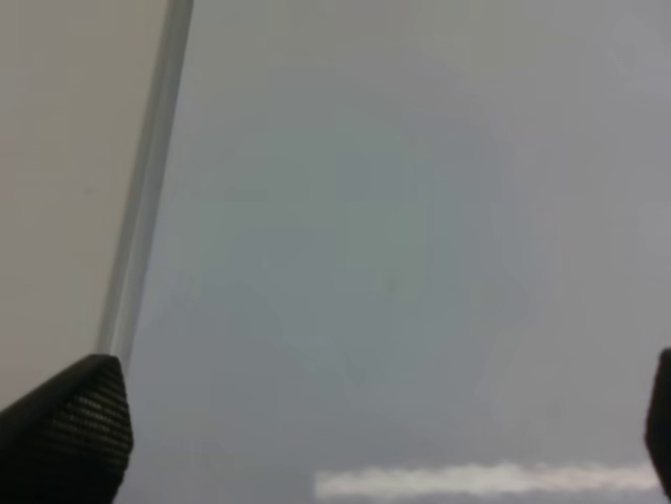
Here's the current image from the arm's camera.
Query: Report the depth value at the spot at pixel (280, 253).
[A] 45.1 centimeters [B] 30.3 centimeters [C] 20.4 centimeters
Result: [B]
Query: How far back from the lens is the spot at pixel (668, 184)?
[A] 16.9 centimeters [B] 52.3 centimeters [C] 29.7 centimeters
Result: [C]
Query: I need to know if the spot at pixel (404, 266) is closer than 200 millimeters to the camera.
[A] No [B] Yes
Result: [A]
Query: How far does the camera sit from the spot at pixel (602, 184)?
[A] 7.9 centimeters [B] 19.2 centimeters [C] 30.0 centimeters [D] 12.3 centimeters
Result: [C]
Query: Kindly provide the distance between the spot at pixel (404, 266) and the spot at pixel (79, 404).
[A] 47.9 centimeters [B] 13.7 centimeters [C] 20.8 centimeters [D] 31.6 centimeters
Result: [C]
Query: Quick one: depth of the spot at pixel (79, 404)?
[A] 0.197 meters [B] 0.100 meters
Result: [B]
